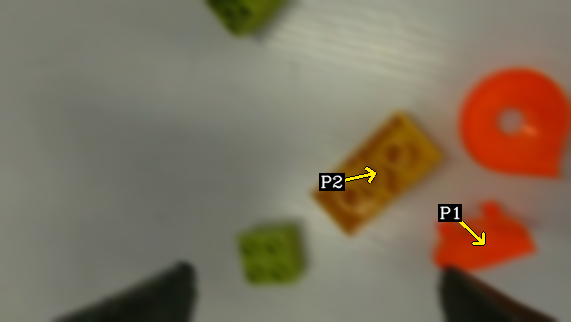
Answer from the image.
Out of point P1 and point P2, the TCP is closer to point P2.
